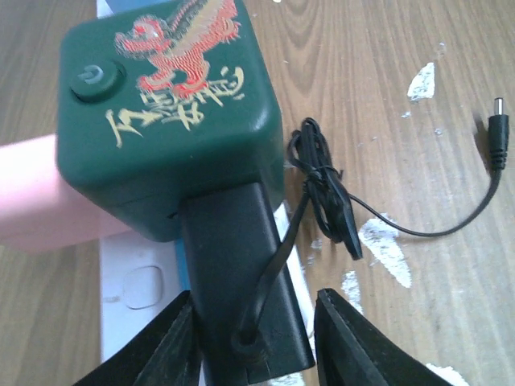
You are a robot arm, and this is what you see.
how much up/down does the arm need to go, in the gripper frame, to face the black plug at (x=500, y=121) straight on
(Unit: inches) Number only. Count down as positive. -1.6
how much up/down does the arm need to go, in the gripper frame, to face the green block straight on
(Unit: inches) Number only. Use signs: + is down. -2.2
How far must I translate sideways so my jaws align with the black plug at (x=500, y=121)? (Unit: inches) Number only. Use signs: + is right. 4.6
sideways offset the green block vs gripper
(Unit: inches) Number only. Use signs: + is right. -0.8
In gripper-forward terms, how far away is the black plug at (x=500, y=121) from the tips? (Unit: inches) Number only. 3.1
